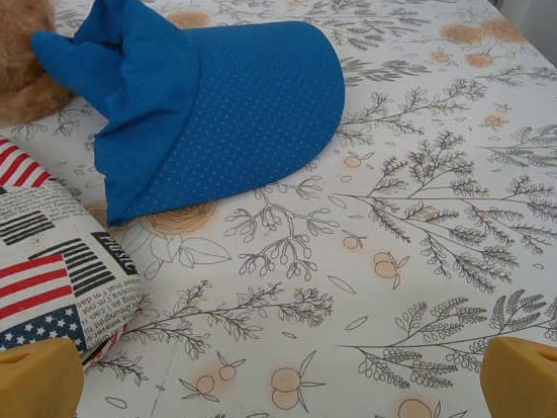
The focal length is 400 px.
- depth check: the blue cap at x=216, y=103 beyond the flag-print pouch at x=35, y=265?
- Yep.
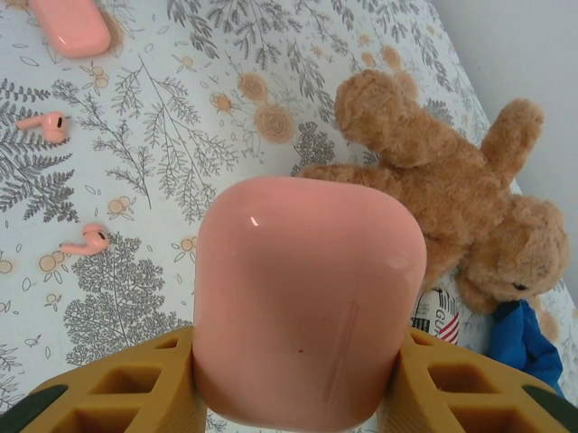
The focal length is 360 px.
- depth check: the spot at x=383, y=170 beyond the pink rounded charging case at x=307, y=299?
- Yep.
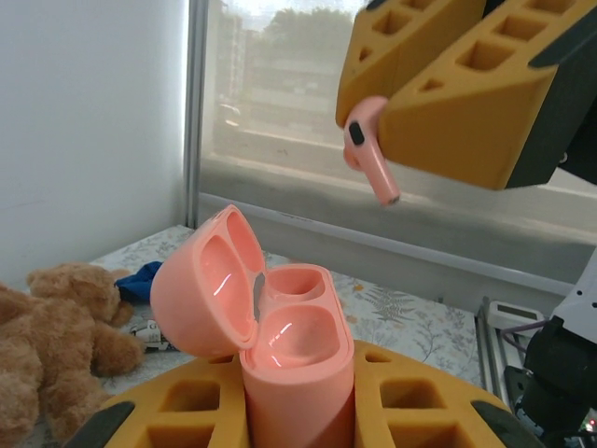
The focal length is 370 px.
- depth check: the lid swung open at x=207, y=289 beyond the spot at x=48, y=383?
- Nope.
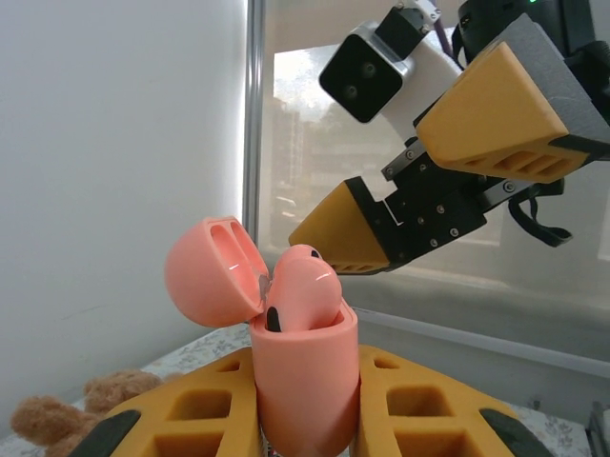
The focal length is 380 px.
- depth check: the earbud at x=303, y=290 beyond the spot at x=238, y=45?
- Nope.
